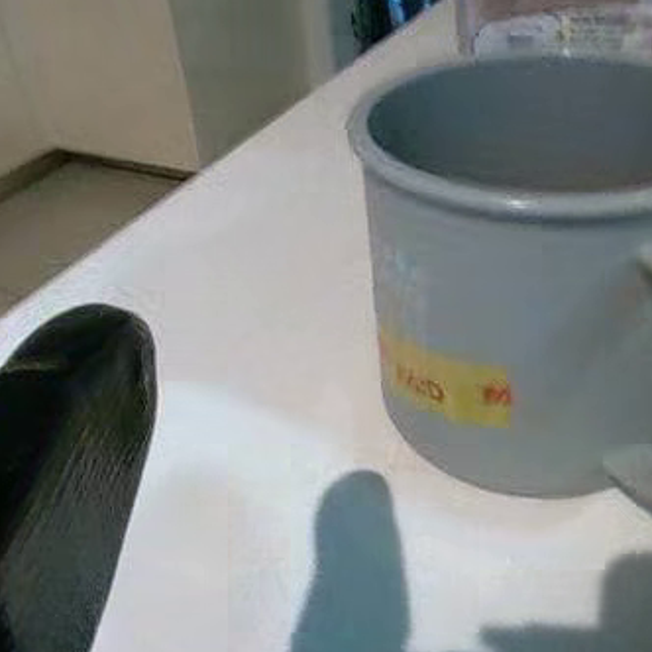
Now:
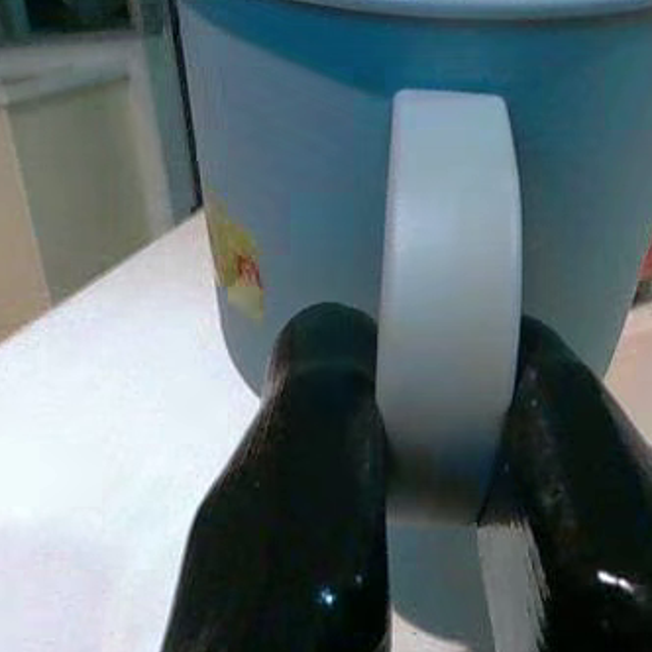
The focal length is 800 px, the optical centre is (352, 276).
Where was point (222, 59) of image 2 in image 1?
moved
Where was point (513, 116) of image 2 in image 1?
moved
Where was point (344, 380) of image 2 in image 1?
on the gripper
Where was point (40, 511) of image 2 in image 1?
out of view
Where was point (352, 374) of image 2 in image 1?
on the gripper
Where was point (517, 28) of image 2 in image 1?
moved
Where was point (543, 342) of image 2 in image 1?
on the gripper
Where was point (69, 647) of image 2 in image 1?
out of view
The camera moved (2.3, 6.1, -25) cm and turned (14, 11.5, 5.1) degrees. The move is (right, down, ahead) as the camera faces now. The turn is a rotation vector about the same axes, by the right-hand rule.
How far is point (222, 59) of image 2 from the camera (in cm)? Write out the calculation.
In image 1: it moved, so can't triangulate
Depth by eye: about 10.5 cm
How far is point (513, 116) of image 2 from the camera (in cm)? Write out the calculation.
In image 1: it moved, so can't triangulate
Depth by eye: about 9.1 cm
